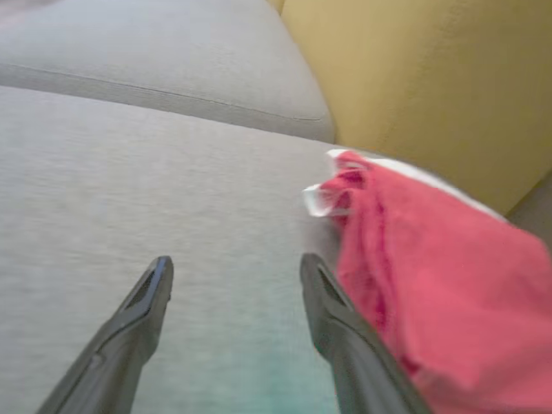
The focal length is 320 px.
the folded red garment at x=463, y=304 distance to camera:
5.2 inches
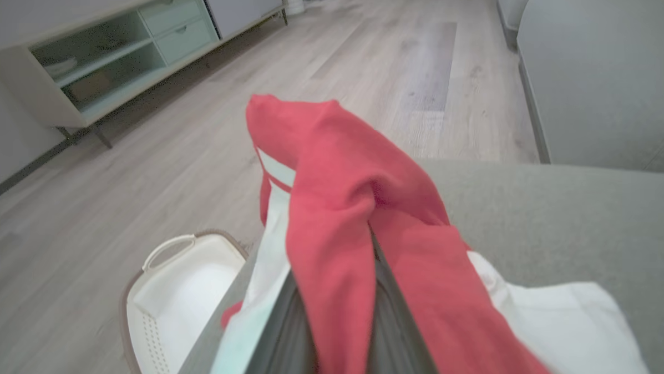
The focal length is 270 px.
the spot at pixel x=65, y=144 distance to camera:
56.5 inches
